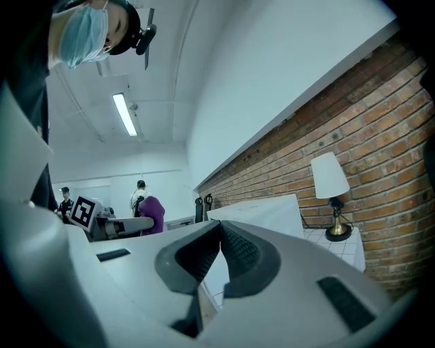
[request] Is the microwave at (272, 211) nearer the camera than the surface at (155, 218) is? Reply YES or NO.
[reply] NO
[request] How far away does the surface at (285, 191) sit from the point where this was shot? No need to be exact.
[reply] 63 cm
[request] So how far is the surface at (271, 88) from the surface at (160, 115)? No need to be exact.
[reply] 246 cm
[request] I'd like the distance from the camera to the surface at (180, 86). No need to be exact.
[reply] 152 cm
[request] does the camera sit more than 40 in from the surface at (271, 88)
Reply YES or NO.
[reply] NO
